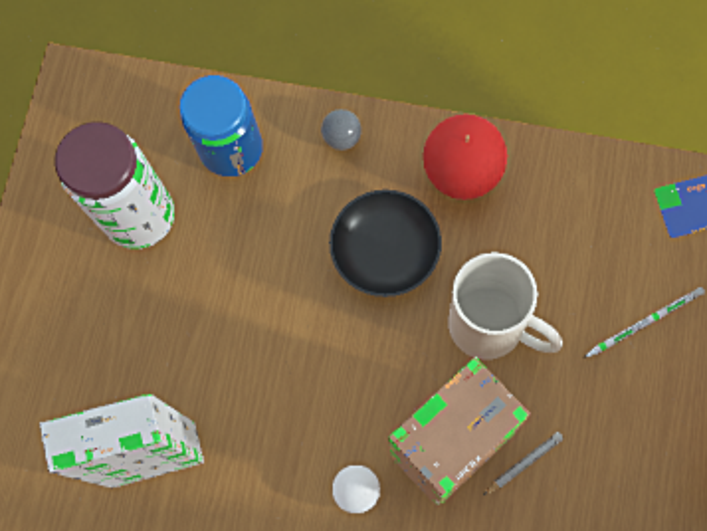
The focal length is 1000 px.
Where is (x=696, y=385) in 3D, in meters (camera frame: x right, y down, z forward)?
(0.326, 0.114, 0.928)

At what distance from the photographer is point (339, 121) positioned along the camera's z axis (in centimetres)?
98.2

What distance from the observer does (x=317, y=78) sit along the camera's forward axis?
69.72 inches

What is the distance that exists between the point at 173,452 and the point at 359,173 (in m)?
0.340

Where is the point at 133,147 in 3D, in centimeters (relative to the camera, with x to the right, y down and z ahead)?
(-18.8, -10.0, 87.8)

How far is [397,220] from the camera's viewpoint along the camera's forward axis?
0.987 metres

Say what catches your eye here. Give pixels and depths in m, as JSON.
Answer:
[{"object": "box", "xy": [456, 430], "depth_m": 0.770}, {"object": "bowl", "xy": [385, 242], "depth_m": 0.982}]

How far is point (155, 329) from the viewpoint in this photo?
0.973m

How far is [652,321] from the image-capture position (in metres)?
0.942

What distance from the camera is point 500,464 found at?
0.917 m

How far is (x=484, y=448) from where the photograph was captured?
765mm

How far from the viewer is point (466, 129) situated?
0.936 m
